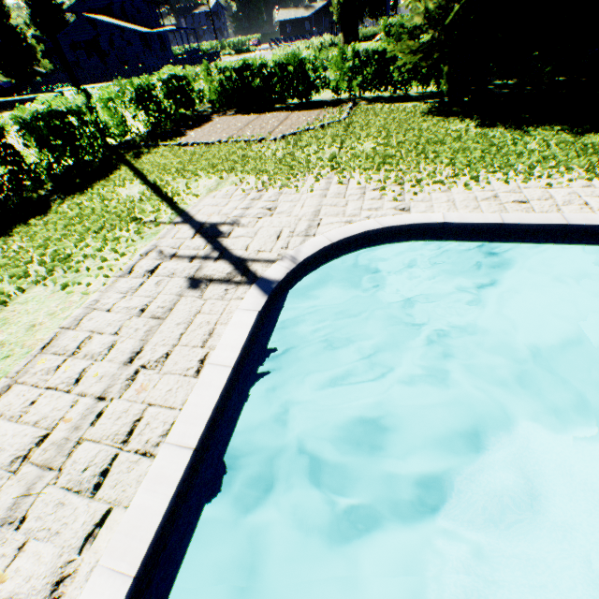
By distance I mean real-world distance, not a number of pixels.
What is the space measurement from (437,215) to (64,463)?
5687 millimetres

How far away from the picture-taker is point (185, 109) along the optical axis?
13500 mm

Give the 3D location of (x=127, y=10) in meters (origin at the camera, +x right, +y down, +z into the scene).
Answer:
(-25.43, -42.75, 44.34)

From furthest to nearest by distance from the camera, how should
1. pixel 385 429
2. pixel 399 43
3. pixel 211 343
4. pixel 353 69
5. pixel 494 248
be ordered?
pixel 353 69 > pixel 399 43 > pixel 385 429 > pixel 494 248 > pixel 211 343

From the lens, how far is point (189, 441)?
8.54ft

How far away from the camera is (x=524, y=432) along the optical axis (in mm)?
5008

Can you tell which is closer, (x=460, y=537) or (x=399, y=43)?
(x=460, y=537)

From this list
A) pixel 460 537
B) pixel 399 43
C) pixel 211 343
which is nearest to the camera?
pixel 211 343

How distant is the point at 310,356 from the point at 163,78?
13.3 metres

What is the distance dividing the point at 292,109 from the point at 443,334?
11.8m

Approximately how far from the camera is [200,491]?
2.80 meters

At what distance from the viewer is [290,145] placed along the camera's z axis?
350 inches

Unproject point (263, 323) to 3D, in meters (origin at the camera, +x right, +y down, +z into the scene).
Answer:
(-0.49, 0.32, 4.04)

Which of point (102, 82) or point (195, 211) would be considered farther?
point (102, 82)

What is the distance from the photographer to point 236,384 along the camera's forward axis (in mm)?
3373

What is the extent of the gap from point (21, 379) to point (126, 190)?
582 centimetres

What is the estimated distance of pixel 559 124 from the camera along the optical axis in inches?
303

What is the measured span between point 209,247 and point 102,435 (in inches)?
125

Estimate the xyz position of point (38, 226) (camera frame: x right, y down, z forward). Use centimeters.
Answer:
(-570, -159, 655)

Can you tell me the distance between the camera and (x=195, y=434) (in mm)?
2641

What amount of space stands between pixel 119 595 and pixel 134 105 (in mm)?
13739

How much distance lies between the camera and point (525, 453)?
4785mm

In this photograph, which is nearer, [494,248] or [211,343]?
[211,343]
